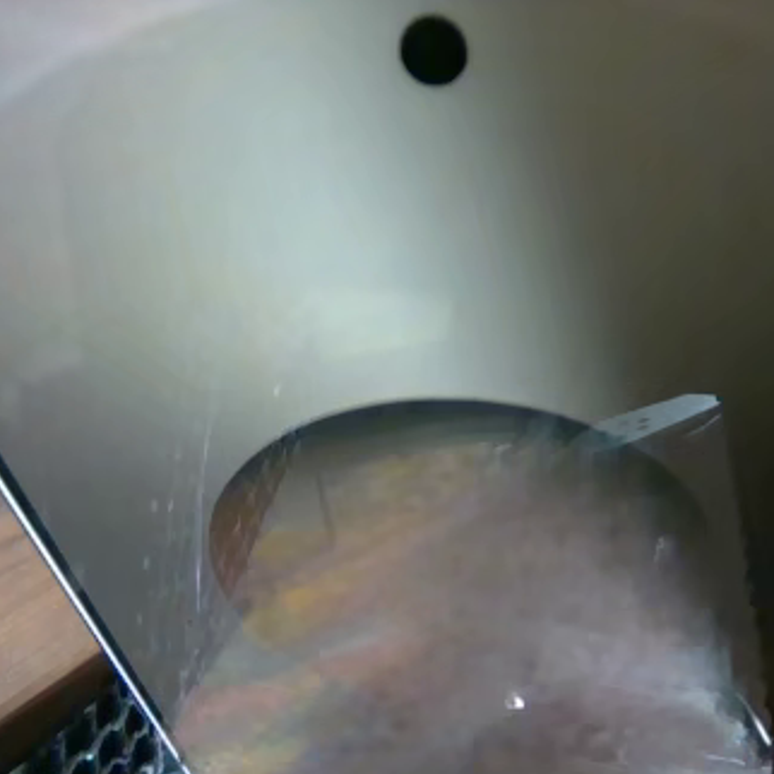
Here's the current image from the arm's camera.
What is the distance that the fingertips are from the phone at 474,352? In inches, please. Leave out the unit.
1.9
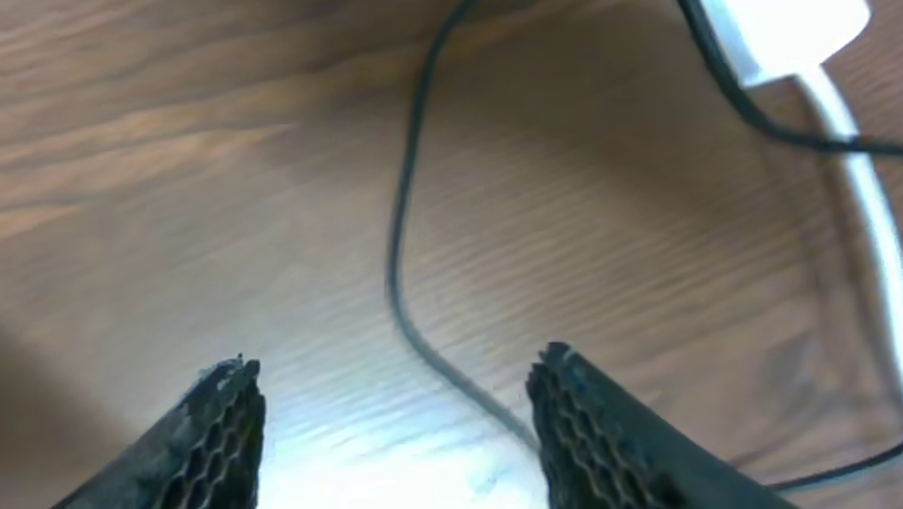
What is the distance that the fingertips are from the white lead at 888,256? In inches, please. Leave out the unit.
11.8
